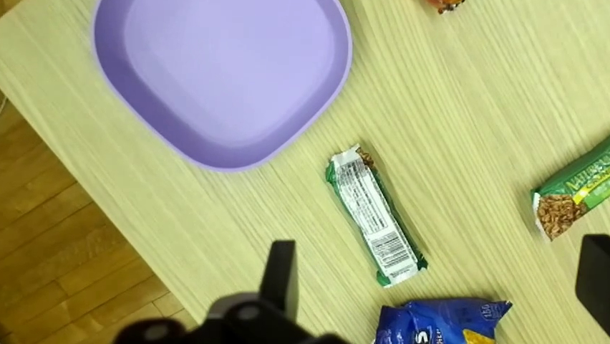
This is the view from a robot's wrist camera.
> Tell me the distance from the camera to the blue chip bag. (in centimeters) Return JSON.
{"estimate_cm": 47}
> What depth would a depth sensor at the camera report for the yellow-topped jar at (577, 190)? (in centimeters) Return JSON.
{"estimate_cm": null}
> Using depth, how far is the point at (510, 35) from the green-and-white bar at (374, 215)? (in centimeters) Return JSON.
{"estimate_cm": 19}
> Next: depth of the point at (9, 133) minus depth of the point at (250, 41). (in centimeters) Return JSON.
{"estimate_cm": 82}
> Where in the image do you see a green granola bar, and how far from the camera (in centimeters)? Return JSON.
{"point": [604, 177], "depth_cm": 43}
